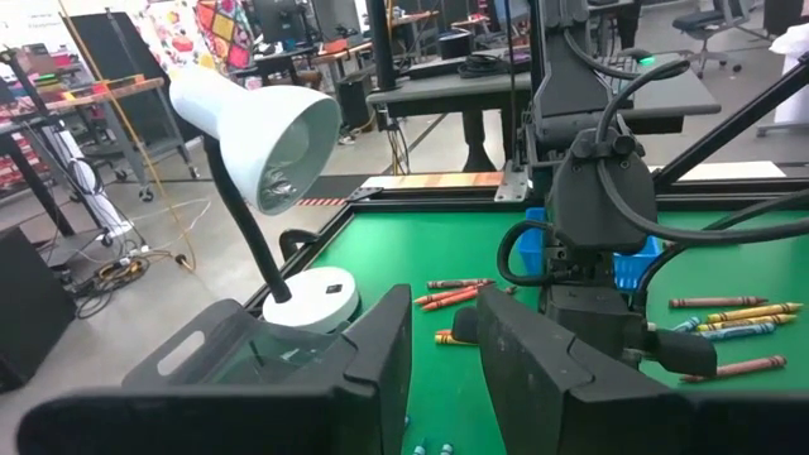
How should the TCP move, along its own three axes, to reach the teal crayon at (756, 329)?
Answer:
325 mm to the right, then 167 mm down, then 240 mm forward
